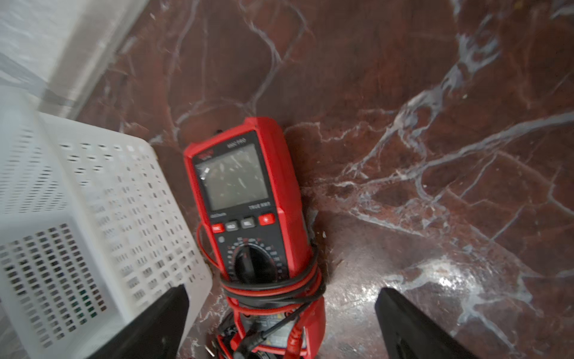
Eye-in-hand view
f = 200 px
Operator: For alignment with the red multimeter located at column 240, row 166, how should the TCP move sideways and vertically in the tool frame? Report lengths in cm.
Robot: left: 3.1 centimetres / up: 3.0 centimetres
Operator: From this vantage point, how far off is the red multimeter? Report lengths in cm.
Robot: 14.8 centimetres
Operator: What is the current distance between the fingertips and the white perforated basket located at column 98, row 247? Report lengths in cm.
Robot: 13.7 centimetres
